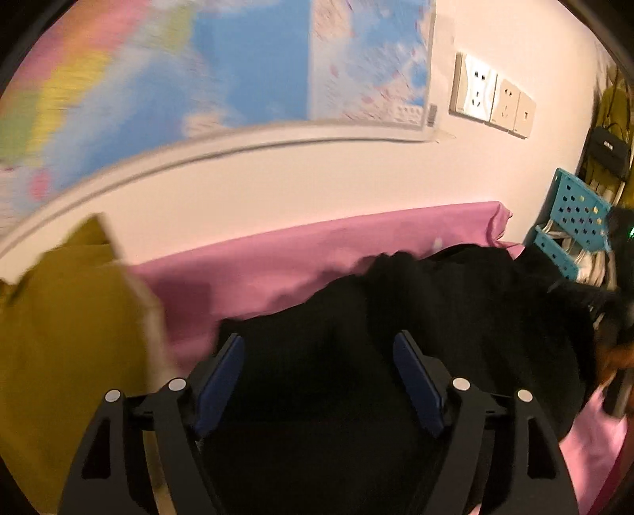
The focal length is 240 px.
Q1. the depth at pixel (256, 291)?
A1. 253mm

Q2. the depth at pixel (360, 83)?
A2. 165mm

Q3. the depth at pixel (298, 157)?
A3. 201mm

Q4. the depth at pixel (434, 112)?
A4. 202mm

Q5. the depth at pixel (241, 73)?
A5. 133mm

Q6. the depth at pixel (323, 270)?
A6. 274mm

